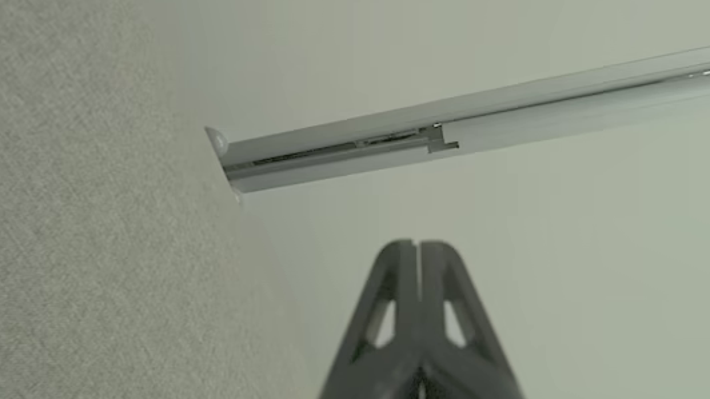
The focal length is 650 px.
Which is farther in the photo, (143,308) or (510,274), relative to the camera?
(510,274)

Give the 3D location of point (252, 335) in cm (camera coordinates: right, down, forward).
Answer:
(-6.2, 8.6, 42.0)

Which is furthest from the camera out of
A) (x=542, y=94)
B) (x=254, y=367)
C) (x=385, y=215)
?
(x=385, y=215)

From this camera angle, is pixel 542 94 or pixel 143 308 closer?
pixel 143 308

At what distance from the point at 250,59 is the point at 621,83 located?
412 mm

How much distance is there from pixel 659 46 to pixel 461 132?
0.779ft

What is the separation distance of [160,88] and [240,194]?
428 mm

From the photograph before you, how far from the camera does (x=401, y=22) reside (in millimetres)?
696

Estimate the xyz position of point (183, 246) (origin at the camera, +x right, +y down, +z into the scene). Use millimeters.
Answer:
(-86, 24, 350)

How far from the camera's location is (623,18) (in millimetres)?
668

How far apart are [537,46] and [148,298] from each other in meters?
0.530

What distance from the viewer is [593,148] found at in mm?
733

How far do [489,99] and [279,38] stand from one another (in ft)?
0.786

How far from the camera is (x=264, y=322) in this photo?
447 mm

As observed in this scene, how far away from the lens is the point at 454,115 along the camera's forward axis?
745 mm

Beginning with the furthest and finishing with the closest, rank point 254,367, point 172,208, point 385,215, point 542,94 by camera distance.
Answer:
point 385,215 → point 542,94 → point 254,367 → point 172,208

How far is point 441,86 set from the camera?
728 millimetres

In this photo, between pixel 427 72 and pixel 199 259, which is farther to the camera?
pixel 427 72

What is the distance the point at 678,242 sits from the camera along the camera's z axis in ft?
2.569

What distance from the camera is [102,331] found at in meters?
0.265

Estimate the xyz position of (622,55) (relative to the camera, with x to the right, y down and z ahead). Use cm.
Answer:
(29.5, -15.9, 68.7)

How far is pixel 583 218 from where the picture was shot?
0.779 m

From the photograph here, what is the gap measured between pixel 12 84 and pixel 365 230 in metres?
0.589
